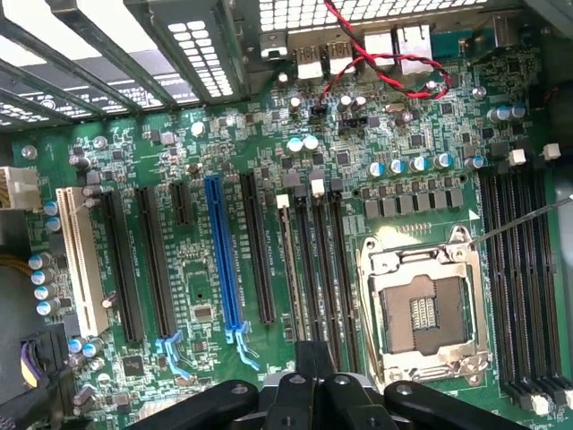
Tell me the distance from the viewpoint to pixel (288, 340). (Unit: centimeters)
21.8

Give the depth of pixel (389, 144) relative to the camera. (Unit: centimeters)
21.3

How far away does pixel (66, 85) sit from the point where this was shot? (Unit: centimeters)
15.6

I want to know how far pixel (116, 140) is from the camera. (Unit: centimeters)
20.8

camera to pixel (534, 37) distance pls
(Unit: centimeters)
21.0

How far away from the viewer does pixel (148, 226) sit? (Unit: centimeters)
20.3

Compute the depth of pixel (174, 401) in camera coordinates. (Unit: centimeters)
21.8

